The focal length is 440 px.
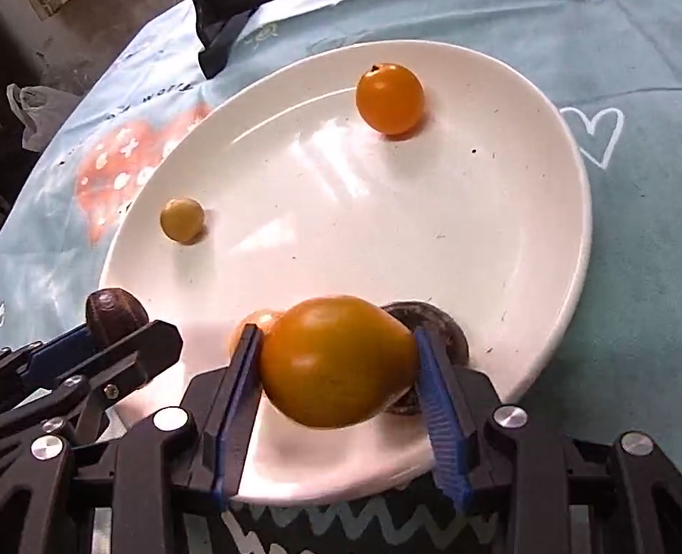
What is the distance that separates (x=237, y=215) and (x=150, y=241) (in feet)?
0.20

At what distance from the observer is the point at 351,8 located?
34.0 cm

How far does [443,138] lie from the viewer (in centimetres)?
21.8

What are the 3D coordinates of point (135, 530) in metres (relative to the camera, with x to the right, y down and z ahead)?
(-0.031, 0.039, 0.053)

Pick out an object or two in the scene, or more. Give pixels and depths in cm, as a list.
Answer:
- large orange pear-shaped tomato (338, 362): 10.5 cm

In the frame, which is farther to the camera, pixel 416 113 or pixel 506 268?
pixel 416 113

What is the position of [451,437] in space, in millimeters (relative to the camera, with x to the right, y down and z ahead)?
(21, 32, 80)

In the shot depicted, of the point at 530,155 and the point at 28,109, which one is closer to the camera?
the point at 530,155

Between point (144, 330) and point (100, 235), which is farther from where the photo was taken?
point (100, 235)

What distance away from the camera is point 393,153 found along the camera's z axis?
22.8 centimetres

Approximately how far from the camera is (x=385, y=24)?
1.005ft

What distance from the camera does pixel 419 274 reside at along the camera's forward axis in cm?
18.7

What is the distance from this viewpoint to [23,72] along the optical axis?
1112mm

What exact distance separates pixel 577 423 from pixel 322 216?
15.7 centimetres

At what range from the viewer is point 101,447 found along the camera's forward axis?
76 millimetres

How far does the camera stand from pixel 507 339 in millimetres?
144

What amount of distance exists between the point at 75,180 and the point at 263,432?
1.038 ft

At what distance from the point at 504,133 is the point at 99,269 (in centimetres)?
28.0
